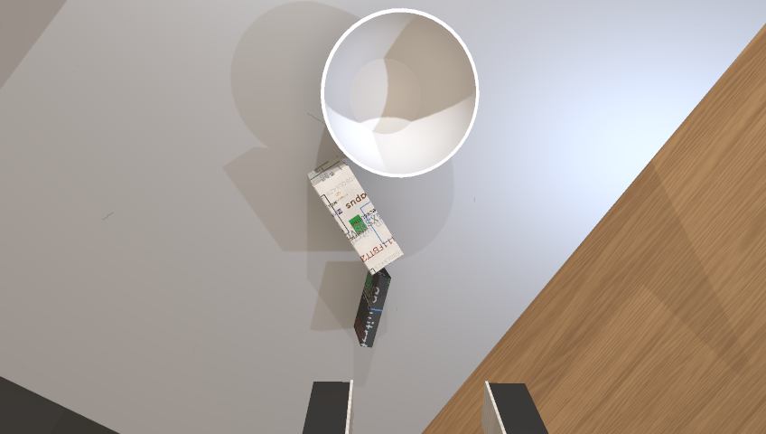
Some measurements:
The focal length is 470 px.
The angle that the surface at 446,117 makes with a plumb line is 28 degrees.
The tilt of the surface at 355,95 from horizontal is 0 degrees.
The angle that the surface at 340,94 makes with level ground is 51 degrees.
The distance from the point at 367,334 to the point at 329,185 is 14 centimetres.
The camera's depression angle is 71 degrees.
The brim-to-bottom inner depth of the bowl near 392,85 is 6 centimetres.
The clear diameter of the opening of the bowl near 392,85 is 11 centimetres.
